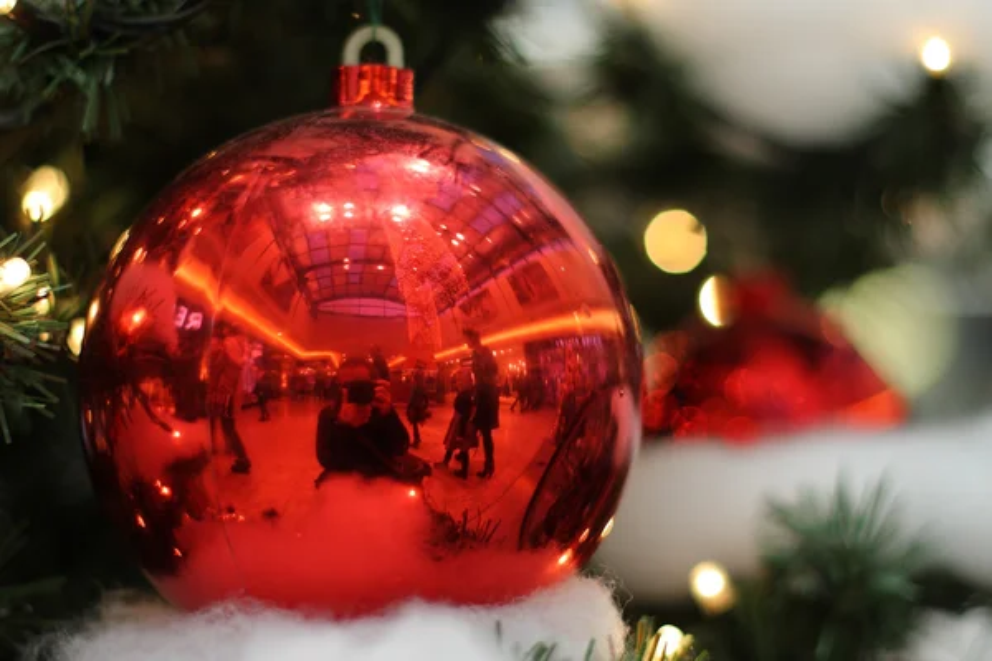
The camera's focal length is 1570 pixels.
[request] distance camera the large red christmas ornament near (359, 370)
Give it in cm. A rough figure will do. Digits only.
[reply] 37
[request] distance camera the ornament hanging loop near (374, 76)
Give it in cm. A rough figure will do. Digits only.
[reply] 44
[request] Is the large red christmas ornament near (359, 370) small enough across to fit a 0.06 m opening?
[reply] no
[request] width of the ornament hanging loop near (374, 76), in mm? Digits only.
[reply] 21
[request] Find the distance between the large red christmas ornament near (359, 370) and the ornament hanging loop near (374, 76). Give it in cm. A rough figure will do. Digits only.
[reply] 11
